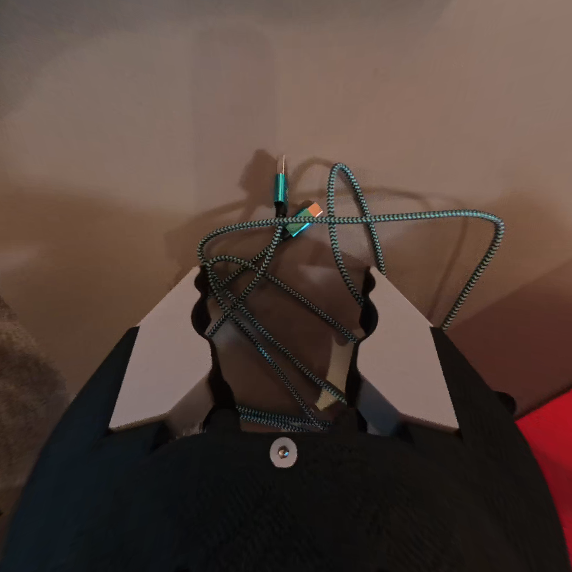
The spot at pixel (464,270) — depth (inches)? No need to be exact. Use a full sentence.
The spot at pixel (464,270) sits 6 inches from the camera.

The spot at pixel (542,235) and the spot at pixel (254,144): distance (inches)? No need to be exact. Use a full sentence.
distance from the spot at pixel (542,235) to the spot at pixel (254,144) is roughly 7 inches

Taking depth into account, what's the distance between the spot at pixel (315,329) and the spot at pixel (114,65) (inches)? No need to be exact. Use a full sentence.
The distance from the spot at pixel (315,329) to the spot at pixel (114,65) is 8 inches.

In this image, which is closer: the spot at pixel (12,485) or the spot at pixel (114,65)? Use a full sentence.
In the comparison between the spot at pixel (12,485) and the spot at pixel (114,65), the closer to the camera is the spot at pixel (114,65).

Could you estimate how far the spot at pixel (254,144) is from the camera (inches)? No need to be exact. Use a full sentence.
As far as I can tell, the spot at pixel (254,144) is 6 inches from the camera.

Determine whether the spot at pixel (315,329) is positioned at a distance of less than 4.3 inches from the camera.
no

Depth of the spot at pixel (542,235) from the viewer (inches)? No need to be exact. Use a full sentence.
The camera depth at the spot at pixel (542,235) is 6 inches.

